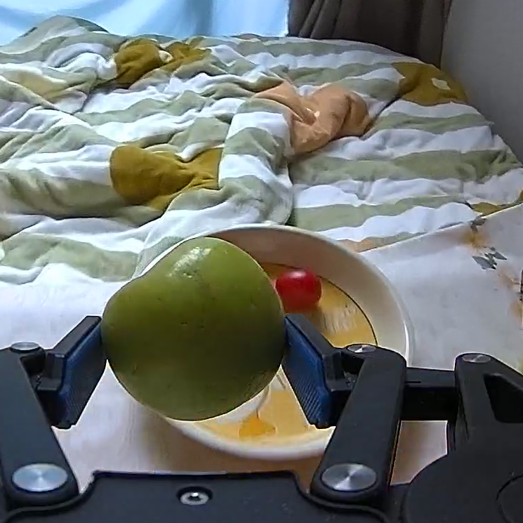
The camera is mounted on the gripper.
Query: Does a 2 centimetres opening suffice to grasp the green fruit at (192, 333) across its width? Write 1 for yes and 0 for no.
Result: 0
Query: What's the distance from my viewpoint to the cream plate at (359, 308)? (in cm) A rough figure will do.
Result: 38
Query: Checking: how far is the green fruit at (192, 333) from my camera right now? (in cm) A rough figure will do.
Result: 12
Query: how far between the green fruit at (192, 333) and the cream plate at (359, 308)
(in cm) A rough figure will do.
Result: 29
